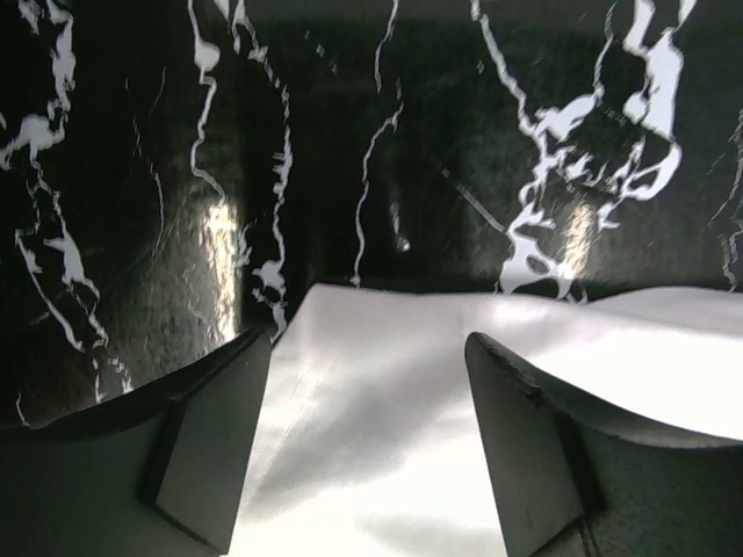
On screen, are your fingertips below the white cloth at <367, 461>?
no
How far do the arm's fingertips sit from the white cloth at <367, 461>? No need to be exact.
6 cm
